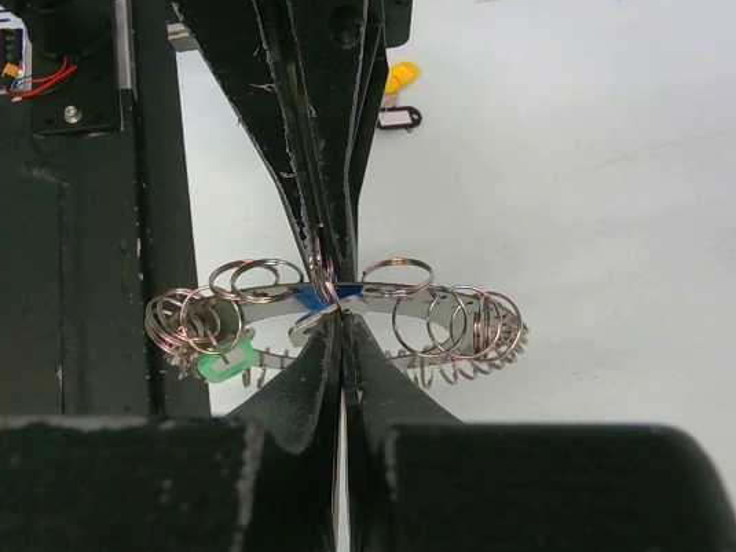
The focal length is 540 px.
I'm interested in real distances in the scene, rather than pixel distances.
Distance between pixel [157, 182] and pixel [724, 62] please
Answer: 570 mm
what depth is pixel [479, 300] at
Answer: 173 mm
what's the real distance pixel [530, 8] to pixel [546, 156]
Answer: 171 mm
